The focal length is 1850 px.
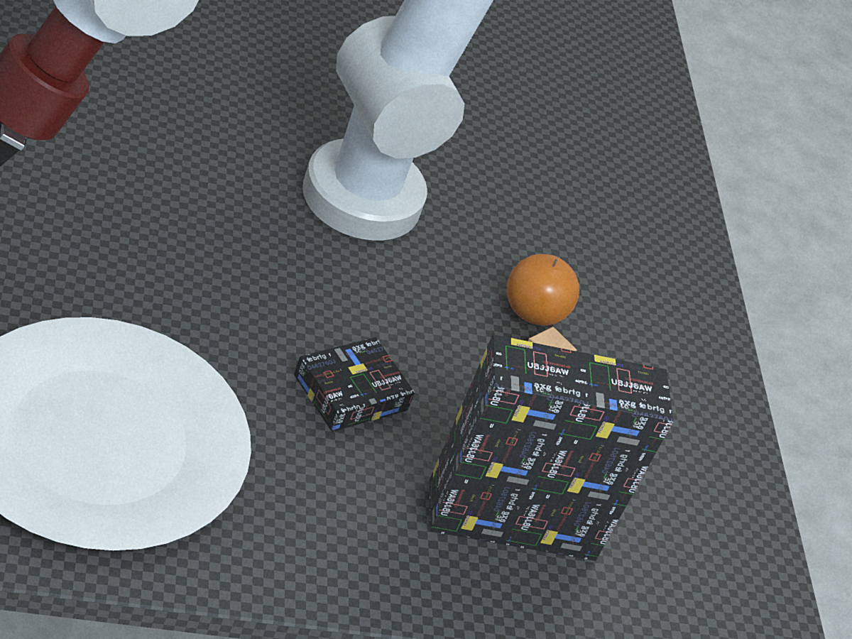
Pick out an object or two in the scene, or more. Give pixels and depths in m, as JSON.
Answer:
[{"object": "plate", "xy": [114, 434], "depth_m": 1.624}]

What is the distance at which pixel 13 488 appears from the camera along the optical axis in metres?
1.546

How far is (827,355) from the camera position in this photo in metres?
3.307

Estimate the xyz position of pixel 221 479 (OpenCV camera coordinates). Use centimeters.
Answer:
(-17.9, 14.0, 161.1)

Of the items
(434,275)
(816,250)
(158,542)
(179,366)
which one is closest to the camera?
(158,542)

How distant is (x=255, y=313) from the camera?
5.851 ft

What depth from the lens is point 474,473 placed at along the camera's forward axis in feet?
5.234

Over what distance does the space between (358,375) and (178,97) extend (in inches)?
17.16

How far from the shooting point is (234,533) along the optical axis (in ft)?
5.217

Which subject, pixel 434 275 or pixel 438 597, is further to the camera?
pixel 434 275

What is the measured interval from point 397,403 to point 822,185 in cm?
213.4

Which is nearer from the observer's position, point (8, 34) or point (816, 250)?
point (8, 34)

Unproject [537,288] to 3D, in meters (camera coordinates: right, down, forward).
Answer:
(0.111, -0.031, 1.836)

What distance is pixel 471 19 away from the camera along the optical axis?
175.4cm

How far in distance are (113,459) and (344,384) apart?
0.757 ft

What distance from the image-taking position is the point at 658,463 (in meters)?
1.791

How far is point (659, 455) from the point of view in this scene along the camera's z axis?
180.0 cm

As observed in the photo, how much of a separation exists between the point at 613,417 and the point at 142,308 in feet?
1.571
